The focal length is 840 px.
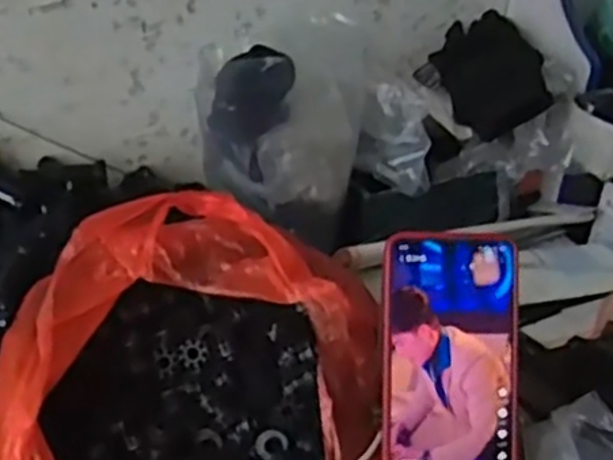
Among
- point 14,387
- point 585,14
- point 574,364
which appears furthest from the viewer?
point 585,14

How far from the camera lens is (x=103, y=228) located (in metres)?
0.520

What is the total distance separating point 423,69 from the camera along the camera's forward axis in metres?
0.832

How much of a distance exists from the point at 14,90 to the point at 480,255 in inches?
15.81

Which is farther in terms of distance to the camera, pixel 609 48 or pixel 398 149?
pixel 609 48

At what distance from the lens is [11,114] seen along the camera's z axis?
2.243 ft

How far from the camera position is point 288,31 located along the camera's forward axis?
0.746 metres

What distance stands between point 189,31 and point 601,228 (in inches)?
17.30

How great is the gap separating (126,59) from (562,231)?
45.8 cm

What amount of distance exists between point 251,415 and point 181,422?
0.042 m

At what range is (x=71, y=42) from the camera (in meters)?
0.679

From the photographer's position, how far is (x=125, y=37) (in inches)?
27.57

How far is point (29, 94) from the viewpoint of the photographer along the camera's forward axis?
0.682 meters

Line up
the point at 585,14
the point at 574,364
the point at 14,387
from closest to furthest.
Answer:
the point at 14,387 → the point at 574,364 → the point at 585,14

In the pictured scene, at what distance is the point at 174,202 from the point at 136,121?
0.224m

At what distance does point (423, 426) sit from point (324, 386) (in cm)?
6.1

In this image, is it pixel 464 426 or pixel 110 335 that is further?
pixel 110 335

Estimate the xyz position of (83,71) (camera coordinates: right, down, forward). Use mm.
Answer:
(-180, -128, 697)

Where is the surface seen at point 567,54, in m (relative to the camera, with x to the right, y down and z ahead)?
(0.254, -0.170, 0.814)

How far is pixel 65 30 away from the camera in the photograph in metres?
0.671

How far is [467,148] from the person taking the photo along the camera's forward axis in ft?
2.620

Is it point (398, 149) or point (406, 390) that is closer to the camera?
point (406, 390)

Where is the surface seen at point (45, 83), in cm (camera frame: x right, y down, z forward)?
(-20.6, -11.5, 68.4)
